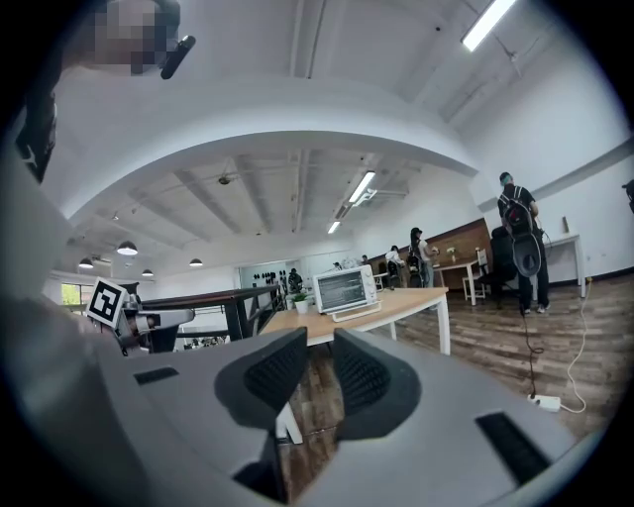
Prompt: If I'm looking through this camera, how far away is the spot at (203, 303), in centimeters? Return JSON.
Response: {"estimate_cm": 72.1}

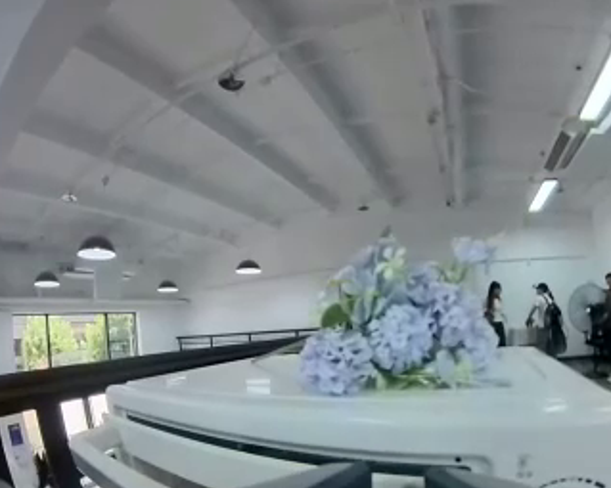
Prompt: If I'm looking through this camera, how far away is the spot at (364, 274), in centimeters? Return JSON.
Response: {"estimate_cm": 18.1}

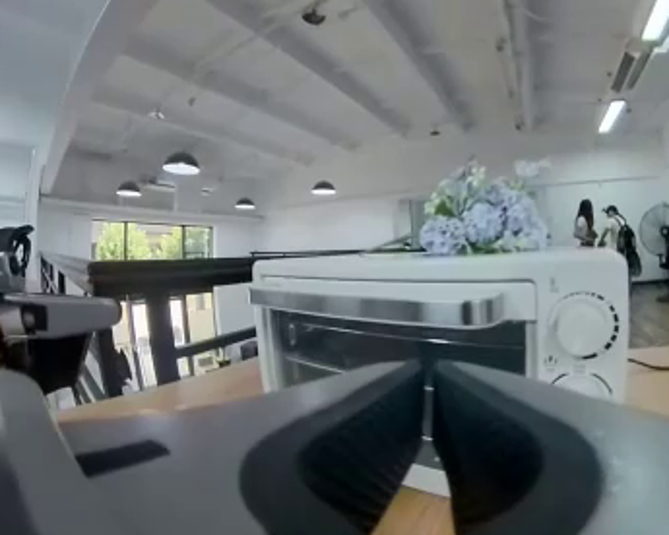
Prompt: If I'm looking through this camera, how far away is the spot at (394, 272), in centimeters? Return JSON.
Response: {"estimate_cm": 27.2}

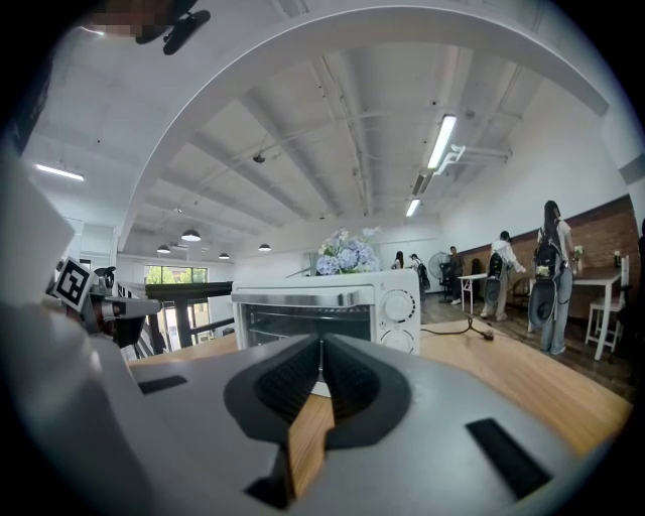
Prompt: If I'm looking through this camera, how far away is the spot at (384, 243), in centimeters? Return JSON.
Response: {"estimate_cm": 538.7}

